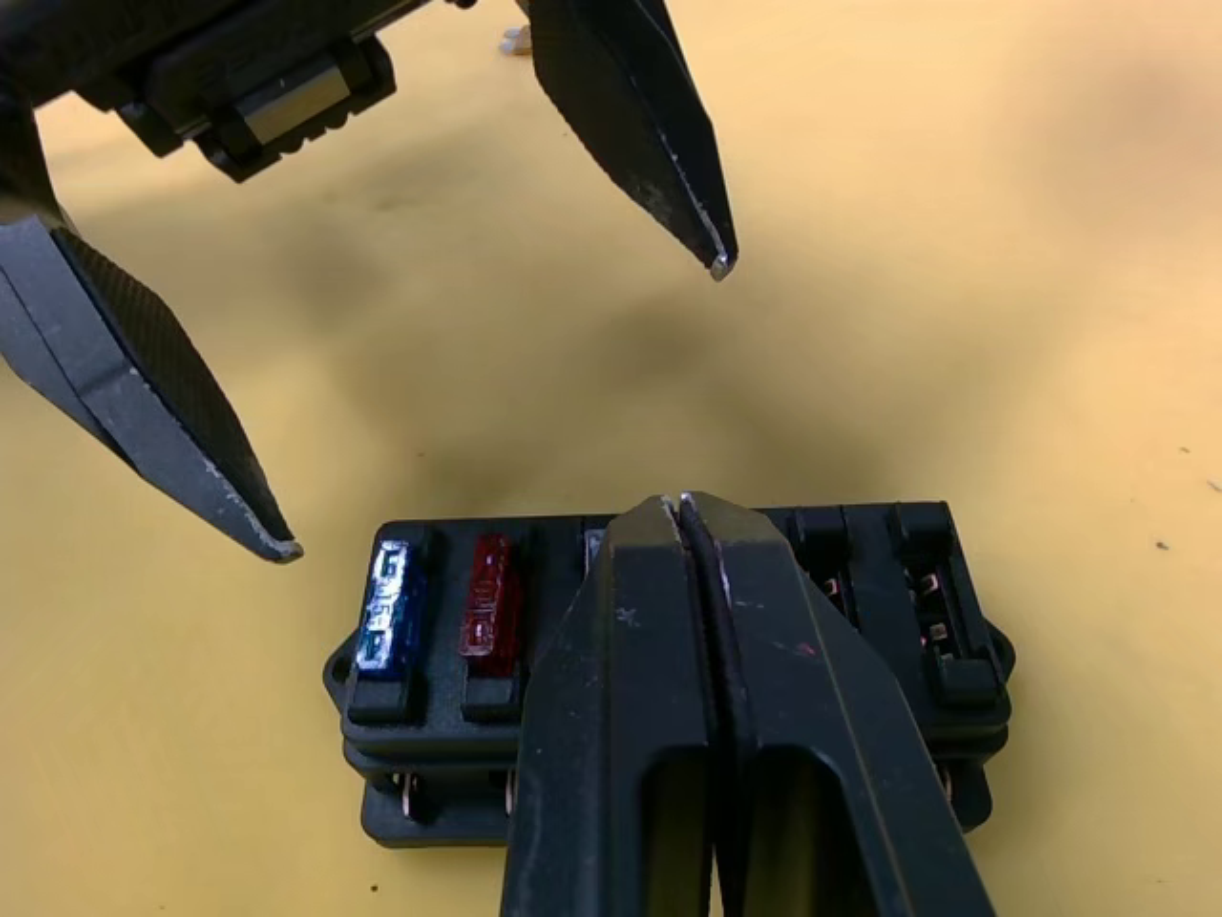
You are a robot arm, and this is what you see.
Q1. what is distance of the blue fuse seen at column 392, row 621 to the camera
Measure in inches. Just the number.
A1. 4

